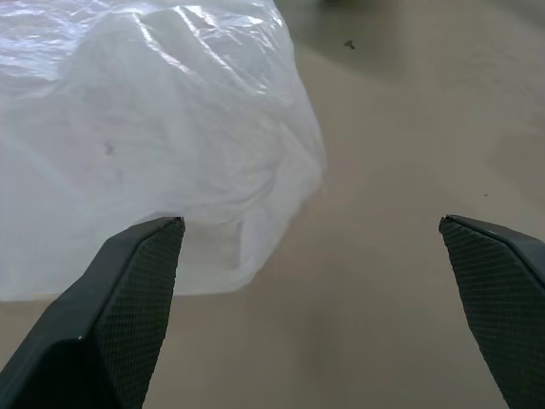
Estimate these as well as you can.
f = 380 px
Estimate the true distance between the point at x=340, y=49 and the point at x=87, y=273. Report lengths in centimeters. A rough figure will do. About 20 centimeters.
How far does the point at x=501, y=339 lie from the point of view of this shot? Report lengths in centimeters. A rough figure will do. The depth is 7 centimeters.
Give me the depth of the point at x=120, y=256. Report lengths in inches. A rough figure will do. I'd estimate 3 inches.
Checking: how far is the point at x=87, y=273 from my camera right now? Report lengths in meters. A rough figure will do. I'd estimate 0.07 meters.
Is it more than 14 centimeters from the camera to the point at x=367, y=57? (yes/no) yes
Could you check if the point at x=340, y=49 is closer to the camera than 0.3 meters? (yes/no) yes
